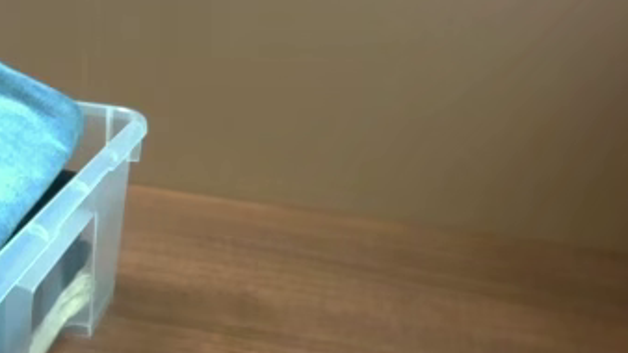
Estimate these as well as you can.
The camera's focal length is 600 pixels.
How far is the plain brown wall near (407, 28) to point (233, 8) (centimeters)? Just the number. -> 16.0
Going by depth from the camera, is point (62, 177) the nearer one relative to point (517, 194)? Write 1 for yes and 0 for no. -> 1
Find the real distance, not the image one, between point (210, 259) and point (62, 177). Measure in centimeters. Just the number. -> 16.5
What distance separates the plain brown wall near (407, 28) from the camera (centimeters)? Just the number. -> 56.4
Compared with point (374, 25), is point (402, 309) farther from the camera? Write 1 for yes and 0 for no. -> 0
What's the depth of point (233, 8) in this frame (centimeters)? Just the number. -> 55.6
